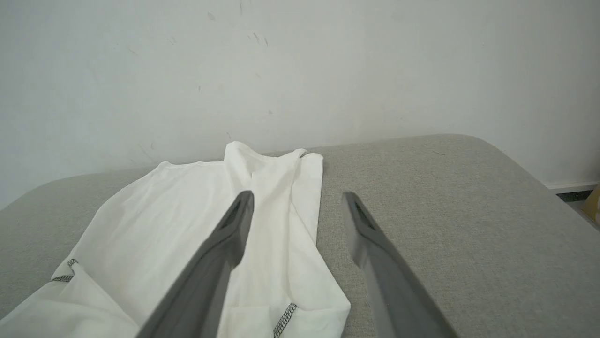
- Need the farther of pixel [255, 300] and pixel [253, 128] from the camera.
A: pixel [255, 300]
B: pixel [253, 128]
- B
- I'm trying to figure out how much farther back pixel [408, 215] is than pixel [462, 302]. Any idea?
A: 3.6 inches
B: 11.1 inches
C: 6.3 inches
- A
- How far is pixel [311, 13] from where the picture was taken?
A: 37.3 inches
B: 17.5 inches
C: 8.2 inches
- B
